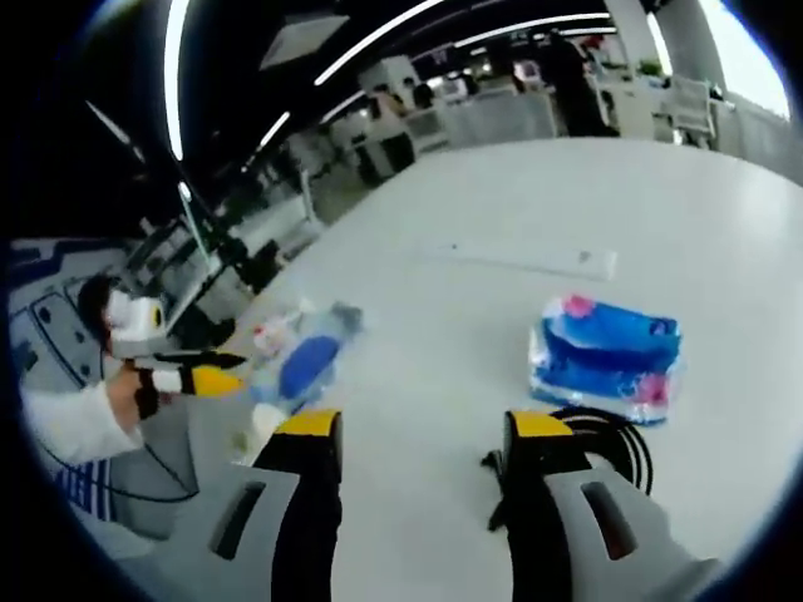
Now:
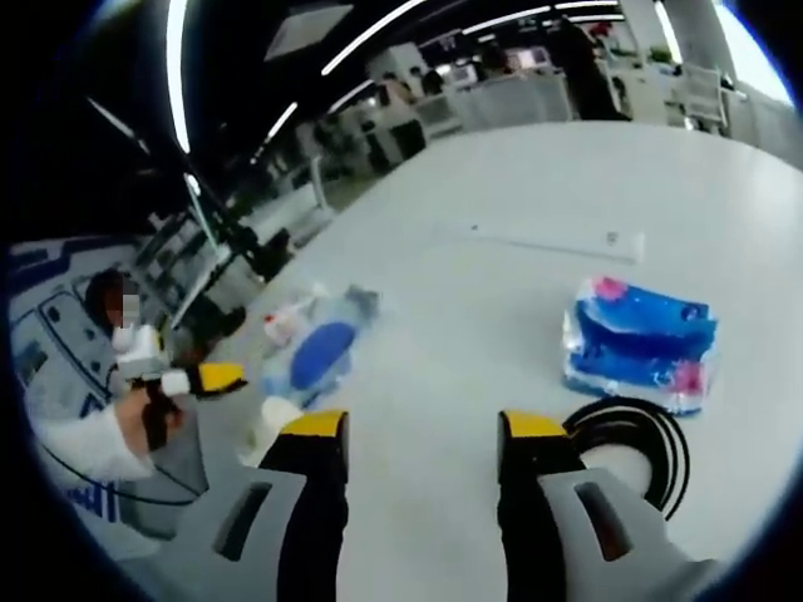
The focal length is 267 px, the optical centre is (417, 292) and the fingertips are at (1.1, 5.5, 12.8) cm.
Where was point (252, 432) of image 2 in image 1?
[243, 437]
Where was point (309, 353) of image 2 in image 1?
[296, 364]
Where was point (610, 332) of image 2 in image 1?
[574, 348]
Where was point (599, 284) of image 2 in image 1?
[567, 301]
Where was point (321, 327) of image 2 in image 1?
[308, 341]
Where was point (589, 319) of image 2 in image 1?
[554, 335]
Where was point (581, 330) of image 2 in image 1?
[547, 346]
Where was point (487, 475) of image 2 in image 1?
[467, 480]
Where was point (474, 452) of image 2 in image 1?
[456, 459]
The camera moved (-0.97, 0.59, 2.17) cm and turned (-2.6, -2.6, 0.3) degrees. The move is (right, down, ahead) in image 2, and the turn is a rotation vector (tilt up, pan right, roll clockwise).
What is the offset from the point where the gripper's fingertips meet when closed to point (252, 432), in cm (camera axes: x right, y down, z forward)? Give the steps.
In image 1: (243, 437)
Lens distortion: too large to triangulate
Estimated depth ≈ 20.2 cm
Right of the camera ≈ -16.6 cm
Down from the camera ≈ 14.1 cm
From the fingertips = (right, down, depth) - fingertips = (-16.6, 14.1, 20.2) - (1.1, 5.5, 12.8) = (-17.7, 8.6, 7.4) cm
Between the fingers? no
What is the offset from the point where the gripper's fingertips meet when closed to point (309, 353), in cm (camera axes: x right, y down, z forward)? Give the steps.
In image 1: (296, 364)
Lens distortion: small
Without the rotation = (296, 364) rotated by (2.6, 2.6, -0.3) degrees = (312, 350)
Parallax in x = 312 - 309 = 3 px, too small to triangulate
Estimated depth ≈ 33.2 cm
Right of the camera ≈ -14.5 cm
Down from the camera ≈ 8.2 cm
From the fingertips = (right, down, depth) - fingertips = (-14.5, 8.2, 33.2) - (1.1, 5.5, 12.8) = (-15.6, 2.7, 20.4) cm
Between the fingers? no
